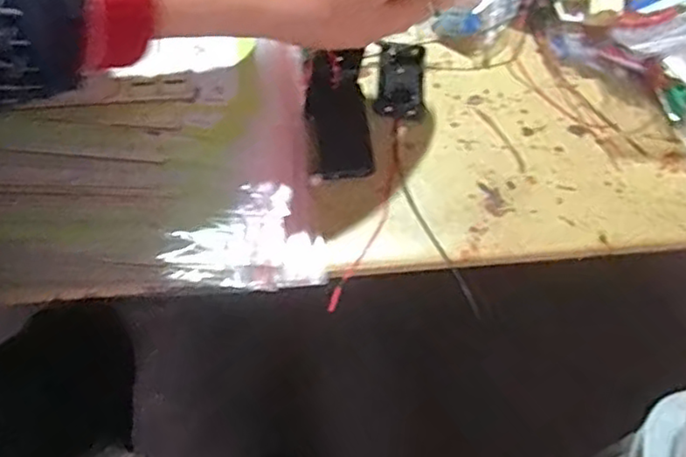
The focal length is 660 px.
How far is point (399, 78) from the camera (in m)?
0.445
